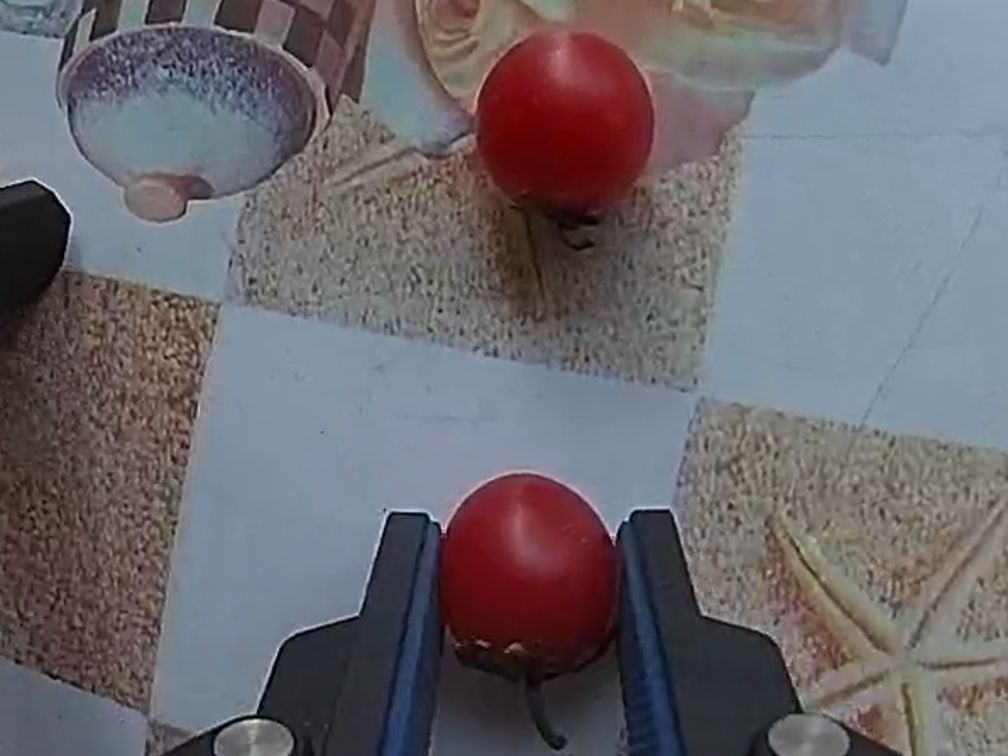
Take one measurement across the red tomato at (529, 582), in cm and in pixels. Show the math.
Actual size ≈ 2.3 cm
Edge pixels: (485, 672), (575, 492)
Apparent size = sqrt((575 - 485)^2 + (672 - 492)^2) = 201 px
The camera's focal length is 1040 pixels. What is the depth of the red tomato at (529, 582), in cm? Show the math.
Depth = focal length * actual size / apparent size = 1040 * 2.3 / 201 = 11.9 cm
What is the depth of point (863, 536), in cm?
12.5
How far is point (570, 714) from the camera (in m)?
0.127
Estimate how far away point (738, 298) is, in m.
0.131
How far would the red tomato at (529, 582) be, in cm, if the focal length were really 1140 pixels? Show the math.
Depth = focal length * actual size / apparent size = 1140 * 2.3 / 201 = 13.0 cm
